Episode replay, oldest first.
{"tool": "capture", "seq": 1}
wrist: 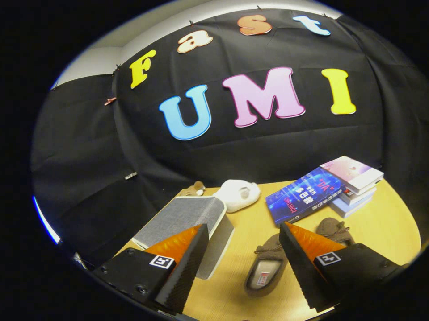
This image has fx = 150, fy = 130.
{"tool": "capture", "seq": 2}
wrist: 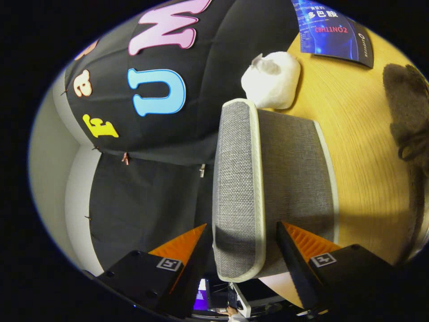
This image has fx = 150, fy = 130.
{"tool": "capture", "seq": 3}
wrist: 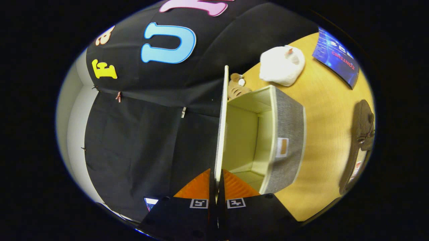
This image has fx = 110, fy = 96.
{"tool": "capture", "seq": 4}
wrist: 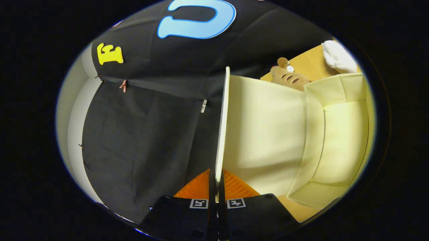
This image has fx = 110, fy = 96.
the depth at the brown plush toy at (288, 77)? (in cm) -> about 31.6cm
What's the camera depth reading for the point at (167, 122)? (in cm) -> about 72.4cm
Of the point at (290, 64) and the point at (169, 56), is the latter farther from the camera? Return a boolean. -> true
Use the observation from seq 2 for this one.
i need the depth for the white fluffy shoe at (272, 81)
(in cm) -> about 23.8cm
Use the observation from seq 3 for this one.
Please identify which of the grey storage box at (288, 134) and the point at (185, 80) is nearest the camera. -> the grey storage box at (288, 134)
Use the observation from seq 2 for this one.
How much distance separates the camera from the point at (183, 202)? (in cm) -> about 102.2cm
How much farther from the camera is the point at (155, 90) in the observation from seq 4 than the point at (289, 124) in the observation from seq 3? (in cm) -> 54.1cm
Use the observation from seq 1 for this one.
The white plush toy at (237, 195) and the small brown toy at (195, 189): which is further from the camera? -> the small brown toy
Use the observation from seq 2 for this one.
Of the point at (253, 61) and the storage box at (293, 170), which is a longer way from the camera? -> the point at (253, 61)
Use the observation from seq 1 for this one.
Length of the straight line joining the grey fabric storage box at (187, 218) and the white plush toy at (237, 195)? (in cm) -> about 23.1cm
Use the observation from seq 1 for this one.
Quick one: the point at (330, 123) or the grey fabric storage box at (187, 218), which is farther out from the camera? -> the point at (330, 123)
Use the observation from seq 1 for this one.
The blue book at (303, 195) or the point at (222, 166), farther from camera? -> the point at (222, 166)
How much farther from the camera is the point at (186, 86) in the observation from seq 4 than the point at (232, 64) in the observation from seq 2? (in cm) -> 30.3cm
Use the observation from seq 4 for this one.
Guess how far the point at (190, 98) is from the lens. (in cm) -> about 80.2cm
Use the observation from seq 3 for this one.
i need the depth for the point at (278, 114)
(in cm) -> about 17.2cm
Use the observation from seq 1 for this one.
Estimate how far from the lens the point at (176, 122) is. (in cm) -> about 84.3cm
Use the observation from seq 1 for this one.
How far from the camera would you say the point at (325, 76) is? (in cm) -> about 44.8cm
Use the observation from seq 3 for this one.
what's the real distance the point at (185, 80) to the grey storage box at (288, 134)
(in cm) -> about 74.4cm
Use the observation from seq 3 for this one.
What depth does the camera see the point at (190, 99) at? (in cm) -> about 92.1cm
